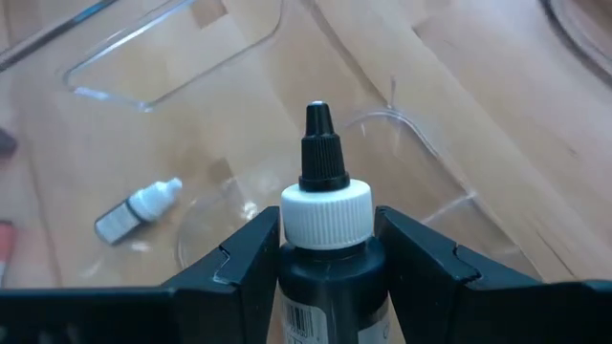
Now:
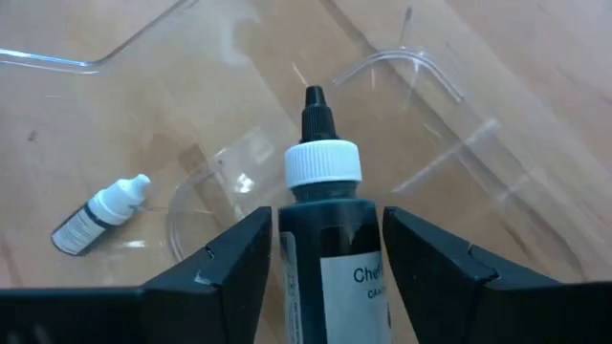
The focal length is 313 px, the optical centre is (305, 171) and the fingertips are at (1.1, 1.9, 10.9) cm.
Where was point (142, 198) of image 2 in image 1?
[173, 199]
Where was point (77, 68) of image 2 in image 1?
[137, 106]
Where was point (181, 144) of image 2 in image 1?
[211, 157]
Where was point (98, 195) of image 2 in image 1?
[139, 193]
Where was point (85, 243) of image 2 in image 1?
[121, 232]
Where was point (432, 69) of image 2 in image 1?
[413, 127]
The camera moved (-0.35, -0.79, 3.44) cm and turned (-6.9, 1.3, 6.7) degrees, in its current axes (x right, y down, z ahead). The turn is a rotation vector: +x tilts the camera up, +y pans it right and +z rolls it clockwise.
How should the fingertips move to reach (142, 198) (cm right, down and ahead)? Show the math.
Match in image 1: (173, 199)
Lens distortion: small
Corrected for the turn = (173, 199) rotated by (6.9, -1.3, -6.7) degrees = (167, 177)
Parallax in x = 167 - 142 = 25 px
Pixels from centre = 167 - 305 = -138 px
Depth = (focal length * move right - pixels from centre * move ahead) / parallax = (313 * (-0.35) - (-138) * 3.44) / 25 = (-109.55 - (-474.72)) / 25 = 365.17 / 25 = 14.6 cm
Right of the camera = (x - centre x) * depth / focal length = (142 - 305) * 14.6 / 313 = -7.6 cm
Down from the camera = (y - centre y) * depth / focal length = (198 - 171) * 14.6 / 313 = 1.3 cm
Offset = (right, down, depth) - fingertips = (-7.6, 1.3, 14.6) - (1.1, 1.9, 10.9) = (-8.7, -0.6, 3.7) cm
Between the fingers? no
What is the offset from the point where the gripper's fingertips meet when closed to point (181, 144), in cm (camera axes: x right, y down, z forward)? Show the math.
Match in image 1: (211, 157)
Lens distortion: small
Corrected for the turn = (211, 157) rotated by (6.9, -1.3, -6.7) degrees = (199, 130)
Parallax in x = 199 - 181 = 18 px
Pixels from centre = 199 - 305 = -106 px
Depth = (focal length * move right - pixels from centre * move ahead) / parallax = (313 * (-0.35) - (-106) * 3.44) / 18 = (-109.55 - (-364.64)) / 18 = 255.09 / 18 = 14.2 cm
Right of the camera = (x - centre x) * depth / focal length = (181 - 305) * 14.2 / 313 = -5.6 cm
Down from the camera = (y - centre y) * depth / focal length = (144 - 171) * 14.2 / 313 = -1.2 cm
Offset = (right, down, depth) - fingertips = (-5.6, -1.2, 14.2) - (1.1, 1.9, 10.9) = (-6.7, -3.1, 3.3) cm
Between the fingers? no
